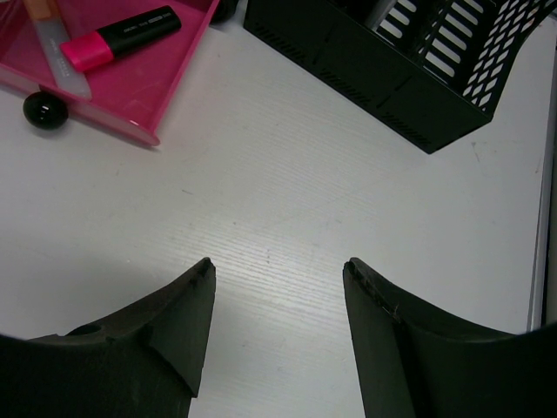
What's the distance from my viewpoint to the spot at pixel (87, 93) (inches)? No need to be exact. 11 inches.
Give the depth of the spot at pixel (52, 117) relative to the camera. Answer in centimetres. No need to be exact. 27 centimetres.
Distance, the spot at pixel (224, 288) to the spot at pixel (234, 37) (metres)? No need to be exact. 0.25 metres.
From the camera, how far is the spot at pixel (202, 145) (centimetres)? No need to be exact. 32 centimetres.
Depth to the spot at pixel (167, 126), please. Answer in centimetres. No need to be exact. 32 centimetres.
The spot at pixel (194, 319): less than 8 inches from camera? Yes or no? Yes.
